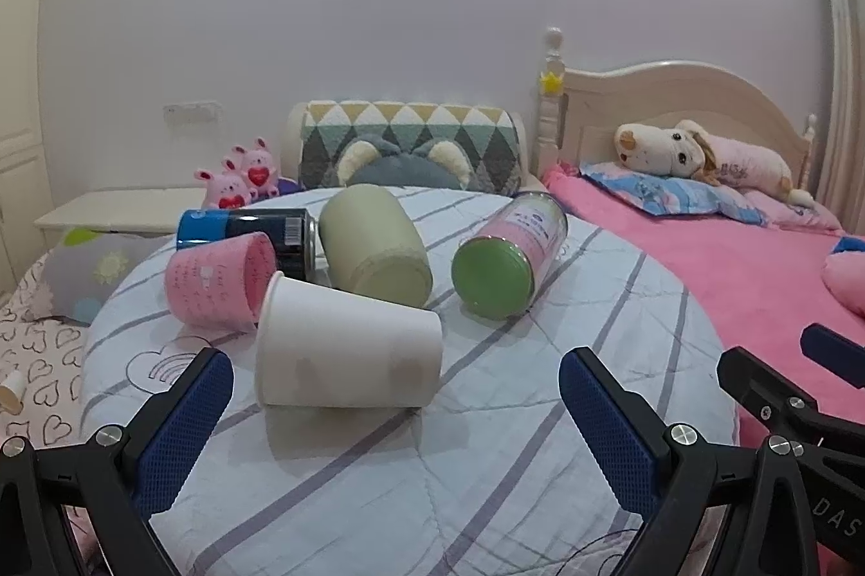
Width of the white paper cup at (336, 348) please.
0.056 m

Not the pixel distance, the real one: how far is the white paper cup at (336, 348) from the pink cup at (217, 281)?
0.104 m

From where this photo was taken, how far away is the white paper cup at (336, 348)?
0.174 m

